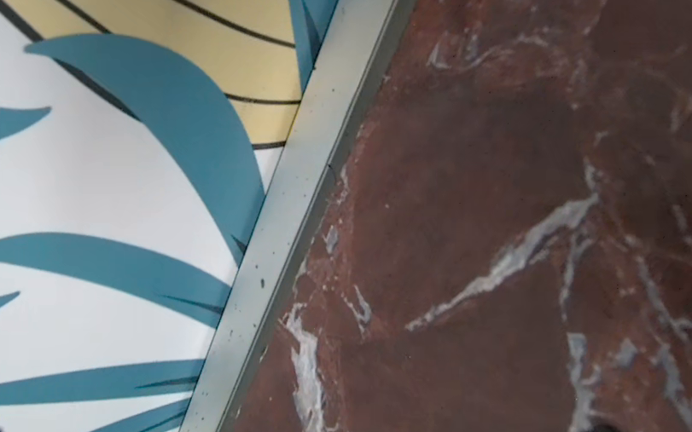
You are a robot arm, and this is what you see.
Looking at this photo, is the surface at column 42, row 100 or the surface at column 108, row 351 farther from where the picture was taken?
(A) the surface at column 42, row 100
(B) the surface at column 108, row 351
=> B
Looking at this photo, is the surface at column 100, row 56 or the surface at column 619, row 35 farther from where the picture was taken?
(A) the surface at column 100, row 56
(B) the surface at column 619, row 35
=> A
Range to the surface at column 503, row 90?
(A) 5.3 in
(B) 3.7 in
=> A
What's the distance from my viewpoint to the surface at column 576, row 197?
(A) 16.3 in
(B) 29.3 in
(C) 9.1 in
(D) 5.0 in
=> D
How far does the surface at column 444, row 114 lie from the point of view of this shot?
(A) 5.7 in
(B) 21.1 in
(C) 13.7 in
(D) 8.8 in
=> A
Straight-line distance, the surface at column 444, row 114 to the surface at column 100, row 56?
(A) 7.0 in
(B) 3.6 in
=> B
